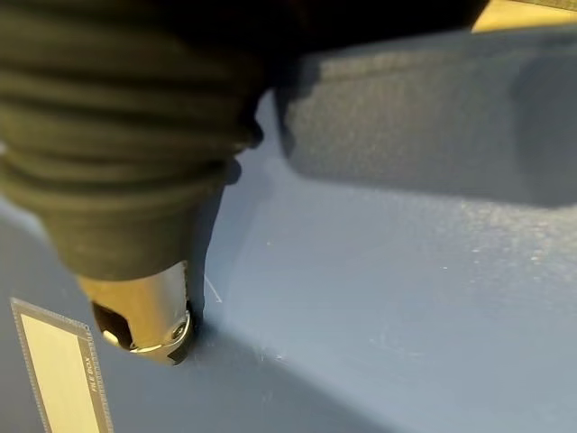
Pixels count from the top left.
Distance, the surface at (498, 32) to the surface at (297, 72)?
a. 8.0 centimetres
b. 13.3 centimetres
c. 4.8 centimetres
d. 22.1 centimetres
c. 4.8 centimetres

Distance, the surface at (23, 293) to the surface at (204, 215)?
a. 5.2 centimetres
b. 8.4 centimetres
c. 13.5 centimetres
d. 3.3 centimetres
c. 13.5 centimetres

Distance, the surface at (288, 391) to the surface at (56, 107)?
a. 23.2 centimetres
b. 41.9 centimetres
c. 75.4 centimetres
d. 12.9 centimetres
d. 12.9 centimetres

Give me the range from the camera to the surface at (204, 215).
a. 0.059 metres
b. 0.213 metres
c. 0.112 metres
c. 0.112 metres

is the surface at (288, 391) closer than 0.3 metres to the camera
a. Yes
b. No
a. Yes

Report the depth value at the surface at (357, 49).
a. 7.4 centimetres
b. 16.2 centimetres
a. 7.4 centimetres

